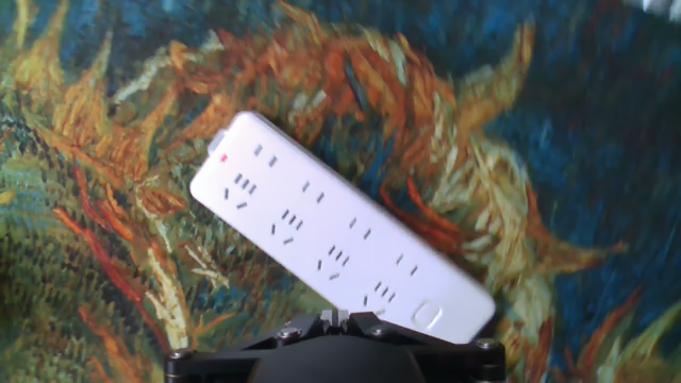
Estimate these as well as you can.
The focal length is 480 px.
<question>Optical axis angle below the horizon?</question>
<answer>80 deg</answer>
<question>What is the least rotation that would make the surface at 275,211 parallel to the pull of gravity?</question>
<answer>90 deg</answer>
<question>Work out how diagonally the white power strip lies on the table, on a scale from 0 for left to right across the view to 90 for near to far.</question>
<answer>37 deg</answer>
